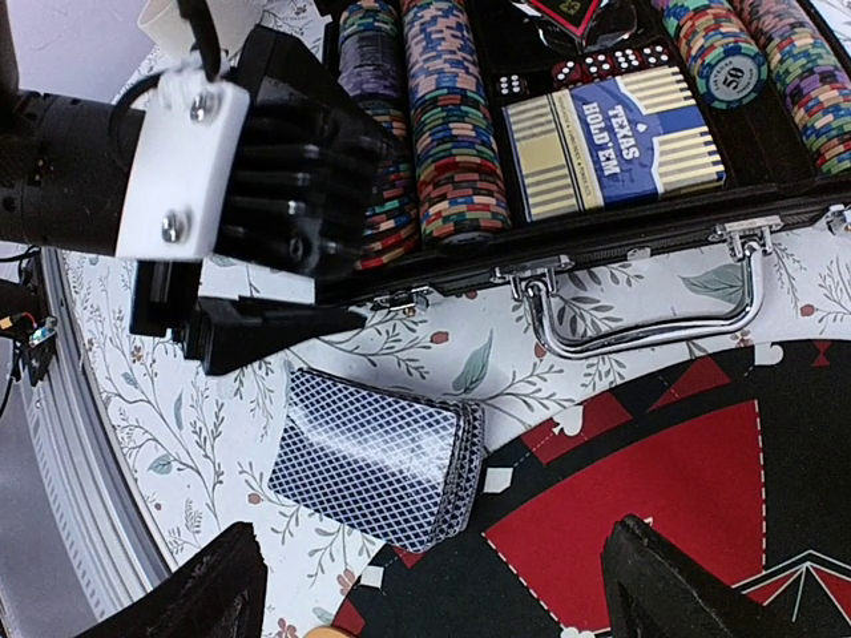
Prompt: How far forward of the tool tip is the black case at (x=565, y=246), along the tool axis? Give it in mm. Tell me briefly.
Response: To be level with the black case at (x=565, y=246), the gripper must still advance 104 millimetres.

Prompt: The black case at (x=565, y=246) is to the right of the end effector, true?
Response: Yep.

